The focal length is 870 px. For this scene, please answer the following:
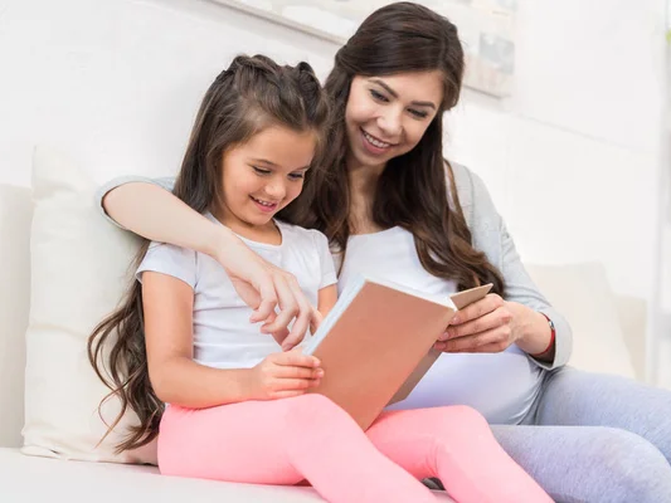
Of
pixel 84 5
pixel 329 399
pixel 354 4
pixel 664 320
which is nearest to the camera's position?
pixel 329 399

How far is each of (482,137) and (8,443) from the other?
1.36 meters

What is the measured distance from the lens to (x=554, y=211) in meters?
2.38

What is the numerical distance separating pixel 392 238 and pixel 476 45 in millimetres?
802

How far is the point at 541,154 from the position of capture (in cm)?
236

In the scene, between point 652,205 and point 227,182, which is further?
point 652,205

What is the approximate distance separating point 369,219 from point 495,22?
2.83 feet

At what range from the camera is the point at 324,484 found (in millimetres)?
922

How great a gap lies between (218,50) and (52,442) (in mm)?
840

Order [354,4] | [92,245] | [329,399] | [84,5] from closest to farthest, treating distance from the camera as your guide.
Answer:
1. [329,399]
2. [92,245]
3. [84,5]
4. [354,4]

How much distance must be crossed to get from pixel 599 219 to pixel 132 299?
164cm

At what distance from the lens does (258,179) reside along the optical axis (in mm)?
1272

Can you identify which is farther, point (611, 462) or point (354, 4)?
point (354, 4)

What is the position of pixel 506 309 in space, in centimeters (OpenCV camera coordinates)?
(25, 8, 127)

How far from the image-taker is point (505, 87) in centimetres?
223

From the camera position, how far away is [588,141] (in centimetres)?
251

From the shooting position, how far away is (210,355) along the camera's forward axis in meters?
1.26

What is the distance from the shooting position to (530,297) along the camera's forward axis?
1565 millimetres

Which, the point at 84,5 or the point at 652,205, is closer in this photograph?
the point at 84,5

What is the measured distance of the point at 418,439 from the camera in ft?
3.55

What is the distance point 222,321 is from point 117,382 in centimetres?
17

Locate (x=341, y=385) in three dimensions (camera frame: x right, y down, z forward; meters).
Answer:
(0.01, 0.16, 1.07)

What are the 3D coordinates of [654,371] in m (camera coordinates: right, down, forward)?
(0.95, 0.36, 2.59)
